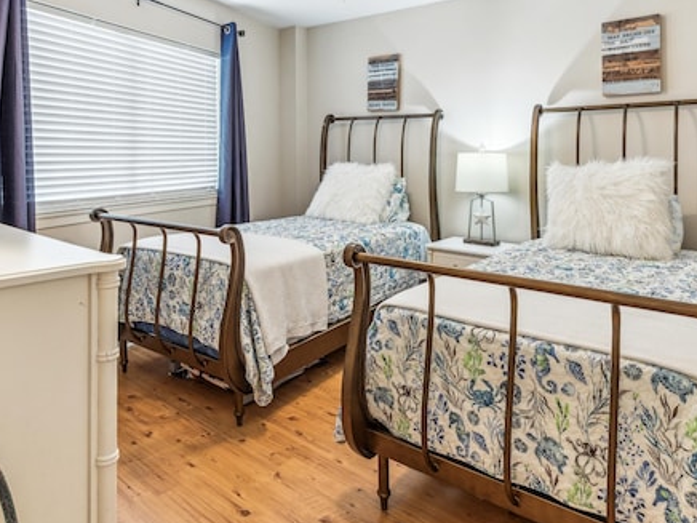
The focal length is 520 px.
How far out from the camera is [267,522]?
177 centimetres

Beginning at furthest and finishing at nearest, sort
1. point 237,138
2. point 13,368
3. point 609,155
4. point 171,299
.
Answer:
point 237,138, point 609,155, point 171,299, point 13,368

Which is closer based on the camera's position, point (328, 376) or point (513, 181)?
point (328, 376)

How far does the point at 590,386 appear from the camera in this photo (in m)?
1.33

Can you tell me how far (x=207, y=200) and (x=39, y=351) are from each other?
3.01 m

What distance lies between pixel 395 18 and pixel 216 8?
1.36 meters

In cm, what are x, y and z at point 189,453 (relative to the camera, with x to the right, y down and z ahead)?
(-66, 79, 217)

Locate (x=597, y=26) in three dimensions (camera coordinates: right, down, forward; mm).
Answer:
(1506, -1430, 3138)

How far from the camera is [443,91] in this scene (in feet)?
12.4

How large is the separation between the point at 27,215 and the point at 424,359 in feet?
7.12

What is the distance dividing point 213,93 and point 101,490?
3.33m

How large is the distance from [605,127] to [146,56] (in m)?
2.95

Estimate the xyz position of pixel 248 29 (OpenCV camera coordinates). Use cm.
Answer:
(-82, -190, 415)

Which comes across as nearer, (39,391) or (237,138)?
(39,391)

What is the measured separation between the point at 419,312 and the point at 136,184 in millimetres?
2479

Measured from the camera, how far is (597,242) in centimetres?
264

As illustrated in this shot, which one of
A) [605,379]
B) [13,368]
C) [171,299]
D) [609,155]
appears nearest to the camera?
[13,368]

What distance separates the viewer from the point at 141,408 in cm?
252

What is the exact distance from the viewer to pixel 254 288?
7.68 ft

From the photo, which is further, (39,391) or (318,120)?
(318,120)

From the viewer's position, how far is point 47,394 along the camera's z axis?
1.02 meters

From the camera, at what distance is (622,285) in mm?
2077

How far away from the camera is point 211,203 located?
3941 millimetres
